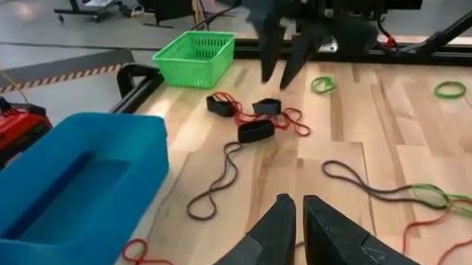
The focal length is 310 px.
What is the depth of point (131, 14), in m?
3.979
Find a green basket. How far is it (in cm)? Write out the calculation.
Position in the image: (194, 64)
Endpoints: (154, 56), (232, 61)
Span in pixels = sqrt((232 - 154)^2 + (61 - 56)^2) = 78 px
True span: about 14.6 cm
Depth = focal length * true span / span in pixels = 310 * 14.6 / 78 = 58.0 cm
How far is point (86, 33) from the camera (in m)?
3.593
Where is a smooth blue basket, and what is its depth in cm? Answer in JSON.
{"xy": [51, 216], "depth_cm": 33.2}
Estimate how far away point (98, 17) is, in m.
3.922
